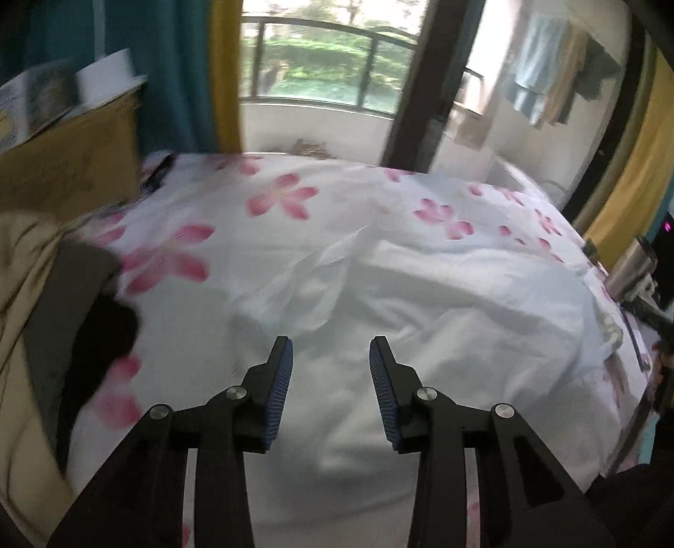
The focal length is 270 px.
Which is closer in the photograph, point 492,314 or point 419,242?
point 492,314

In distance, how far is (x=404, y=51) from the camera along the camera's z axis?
4.304 feet

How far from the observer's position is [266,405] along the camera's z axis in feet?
0.245

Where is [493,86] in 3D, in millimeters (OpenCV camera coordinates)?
(1198, -1417, 1379)

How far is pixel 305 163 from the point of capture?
406 mm

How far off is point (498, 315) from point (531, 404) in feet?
0.359

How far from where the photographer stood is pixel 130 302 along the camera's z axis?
17.8 centimetres

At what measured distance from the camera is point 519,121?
1568 millimetres

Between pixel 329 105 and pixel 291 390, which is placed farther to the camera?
pixel 329 105

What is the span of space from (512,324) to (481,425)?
9.49 inches

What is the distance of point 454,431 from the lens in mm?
61

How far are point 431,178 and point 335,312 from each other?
379 mm

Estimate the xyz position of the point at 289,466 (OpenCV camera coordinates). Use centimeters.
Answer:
(-3.0, 12.3, 13.7)

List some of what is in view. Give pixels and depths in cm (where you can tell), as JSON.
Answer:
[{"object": "pink-flowered sheet", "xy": [283, 199], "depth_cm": 32.1}, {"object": "cardboard box", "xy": [63, 173]}, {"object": "large white garment", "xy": [421, 319], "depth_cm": 23.6}]

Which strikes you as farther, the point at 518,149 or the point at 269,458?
the point at 518,149

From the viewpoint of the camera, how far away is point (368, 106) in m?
1.645

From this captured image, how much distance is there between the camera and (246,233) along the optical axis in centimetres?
26.5

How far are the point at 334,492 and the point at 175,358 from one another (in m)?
0.145
